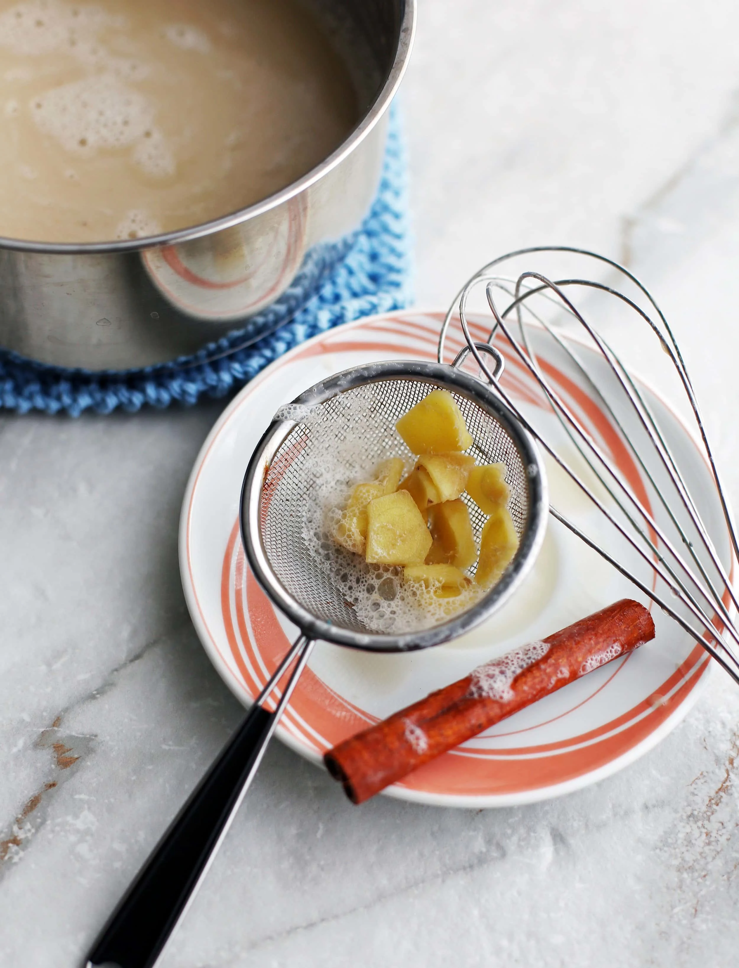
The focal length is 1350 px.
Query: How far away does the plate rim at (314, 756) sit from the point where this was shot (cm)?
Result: 30.8 cm.
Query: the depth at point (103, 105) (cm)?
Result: 37.9 cm.
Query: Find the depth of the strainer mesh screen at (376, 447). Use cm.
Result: 35.0 cm.
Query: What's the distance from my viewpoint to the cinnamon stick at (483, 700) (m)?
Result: 0.312 m.
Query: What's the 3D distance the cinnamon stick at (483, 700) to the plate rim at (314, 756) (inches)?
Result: 1.6 in.
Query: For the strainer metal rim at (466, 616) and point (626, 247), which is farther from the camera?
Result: Point (626, 247).
